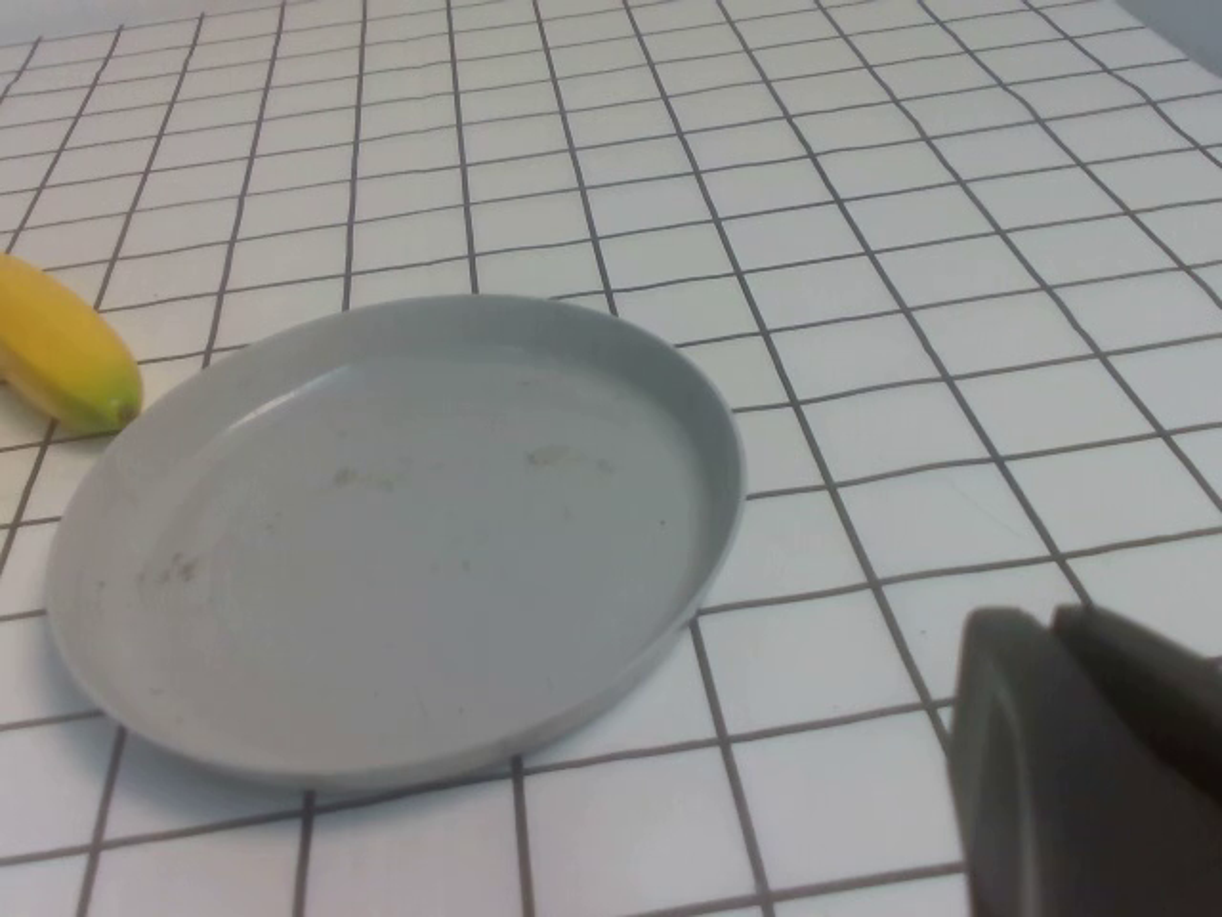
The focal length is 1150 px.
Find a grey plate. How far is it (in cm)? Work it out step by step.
Location: (382, 535)
Opposite edges: (51, 631), (742, 459)
Apparent size = √((742 − 51)² + (631 − 459)²) = 712 px
True size ≈ 19.0 cm
Distance = focal length × true size / apparent size = 1150 × 19.0 / 712 = 30.7 cm
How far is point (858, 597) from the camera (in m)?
0.309
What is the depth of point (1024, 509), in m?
0.329
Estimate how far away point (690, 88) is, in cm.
56.1
